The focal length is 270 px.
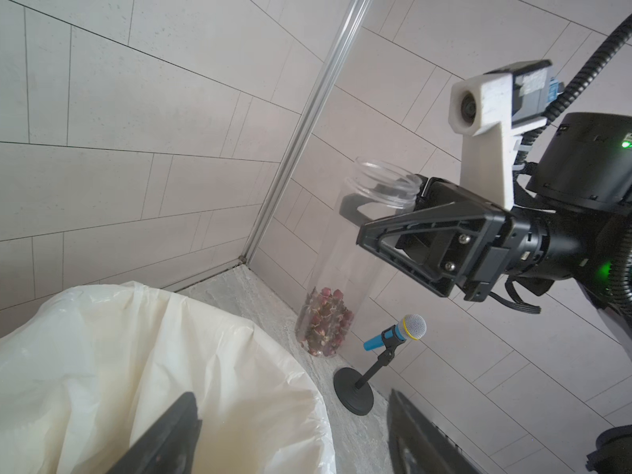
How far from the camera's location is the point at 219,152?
542mm

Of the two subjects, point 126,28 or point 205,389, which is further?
point 126,28

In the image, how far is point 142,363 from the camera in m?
0.270

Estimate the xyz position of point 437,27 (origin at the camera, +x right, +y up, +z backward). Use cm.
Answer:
(24.9, 40.9, -59.8)

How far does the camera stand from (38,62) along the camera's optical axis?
0.261 meters

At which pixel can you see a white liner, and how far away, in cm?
(130, 348), 25.6 cm

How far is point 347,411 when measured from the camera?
2.040 feet

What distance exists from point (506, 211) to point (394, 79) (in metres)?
0.548

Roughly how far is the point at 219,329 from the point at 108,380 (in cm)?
12.2

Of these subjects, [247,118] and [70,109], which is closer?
[70,109]

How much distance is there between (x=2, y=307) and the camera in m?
0.364

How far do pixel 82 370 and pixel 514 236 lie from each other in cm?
36.1

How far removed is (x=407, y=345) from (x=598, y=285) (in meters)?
0.568

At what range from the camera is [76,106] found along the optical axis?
0.307 metres

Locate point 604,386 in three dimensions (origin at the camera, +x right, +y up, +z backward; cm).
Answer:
(58.9, -28.7, -58.5)

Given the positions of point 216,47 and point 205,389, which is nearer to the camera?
point 205,389

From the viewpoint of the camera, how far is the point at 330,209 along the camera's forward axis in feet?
2.513

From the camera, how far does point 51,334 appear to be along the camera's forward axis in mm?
175
